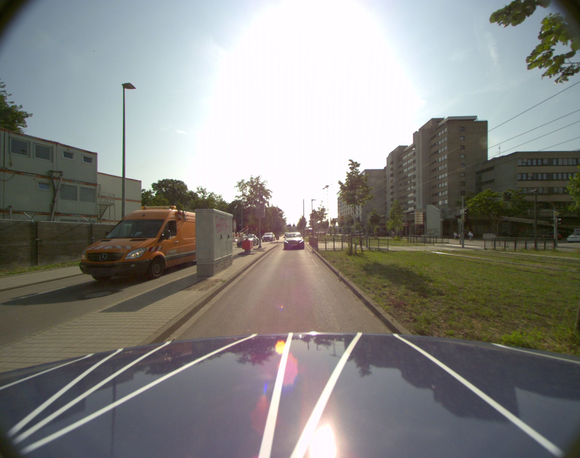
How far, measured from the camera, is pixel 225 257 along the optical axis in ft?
25.3

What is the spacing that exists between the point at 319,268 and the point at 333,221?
7134cm

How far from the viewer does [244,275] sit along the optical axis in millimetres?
7806

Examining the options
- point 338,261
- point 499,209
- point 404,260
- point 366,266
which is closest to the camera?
point 366,266

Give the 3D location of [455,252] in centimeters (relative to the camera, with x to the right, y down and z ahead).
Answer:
(1180, 153, 1464)

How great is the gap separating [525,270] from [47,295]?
16.3m

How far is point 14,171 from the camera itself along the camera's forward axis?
14.3 meters

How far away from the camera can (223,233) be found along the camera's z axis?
7.63 meters

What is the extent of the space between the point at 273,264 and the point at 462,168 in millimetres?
76417

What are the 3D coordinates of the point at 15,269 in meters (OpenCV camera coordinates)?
(-11.54, 1.61, 8.52)

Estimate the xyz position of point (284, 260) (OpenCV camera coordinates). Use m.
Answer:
(-0.37, 1.66, 11.74)

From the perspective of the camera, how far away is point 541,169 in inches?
1968

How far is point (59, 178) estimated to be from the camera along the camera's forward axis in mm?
16166

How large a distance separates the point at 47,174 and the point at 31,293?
16.0 m

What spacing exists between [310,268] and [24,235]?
40.9 ft

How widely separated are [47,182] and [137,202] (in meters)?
12.0

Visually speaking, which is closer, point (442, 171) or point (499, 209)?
point (499, 209)

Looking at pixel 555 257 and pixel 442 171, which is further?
pixel 442 171

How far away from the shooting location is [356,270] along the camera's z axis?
7458 millimetres

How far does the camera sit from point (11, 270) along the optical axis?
27.6 feet

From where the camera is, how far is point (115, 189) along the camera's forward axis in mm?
25377

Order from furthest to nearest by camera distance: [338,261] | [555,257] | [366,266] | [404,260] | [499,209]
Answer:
[499,209]
[555,257]
[404,260]
[338,261]
[366,266]

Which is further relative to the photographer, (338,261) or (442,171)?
(442,171)
